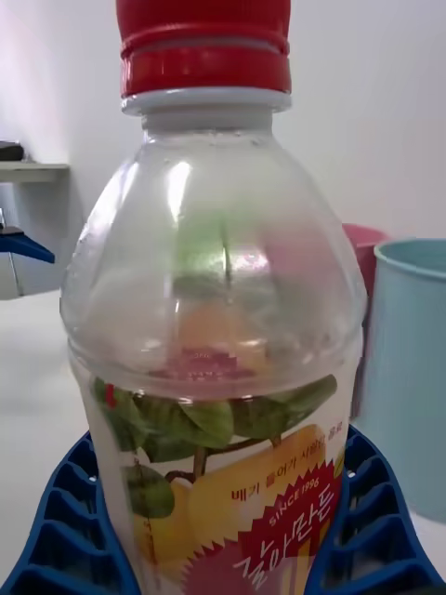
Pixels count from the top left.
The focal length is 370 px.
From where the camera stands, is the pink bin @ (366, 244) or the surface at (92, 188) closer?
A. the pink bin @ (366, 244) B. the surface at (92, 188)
A
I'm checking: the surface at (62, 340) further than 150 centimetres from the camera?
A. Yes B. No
B
